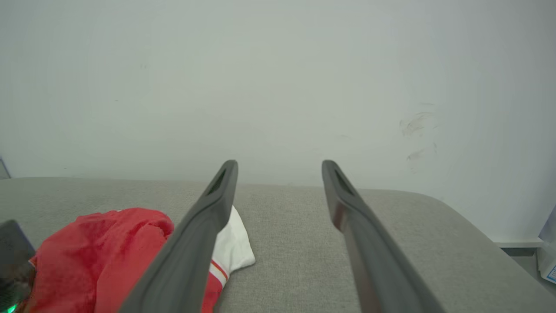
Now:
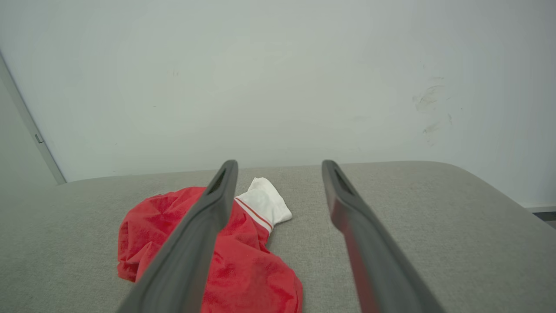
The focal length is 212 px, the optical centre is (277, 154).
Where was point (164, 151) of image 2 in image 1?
[124, 152]
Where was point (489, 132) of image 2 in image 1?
[471, 165]
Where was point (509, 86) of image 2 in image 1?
[496, 121]
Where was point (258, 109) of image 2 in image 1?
[235, 116]
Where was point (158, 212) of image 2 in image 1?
[86, 242]
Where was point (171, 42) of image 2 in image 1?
[142, 30]
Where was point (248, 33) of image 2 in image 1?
[231, 31]
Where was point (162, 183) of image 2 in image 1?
[109, 194]
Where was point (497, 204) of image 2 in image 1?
[486, 255]
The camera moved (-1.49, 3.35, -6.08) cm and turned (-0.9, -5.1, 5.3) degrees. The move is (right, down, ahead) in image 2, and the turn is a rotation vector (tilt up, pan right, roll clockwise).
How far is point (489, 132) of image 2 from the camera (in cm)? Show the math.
Match in image 1: (471, 165)
Lens distortion: too large to triangulate
Depth: about 60.5 cm
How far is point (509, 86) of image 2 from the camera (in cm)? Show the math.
Match in image 1: (496, 121)
Lens distortion: too large to triangulate
Depth: about 55.4 cm
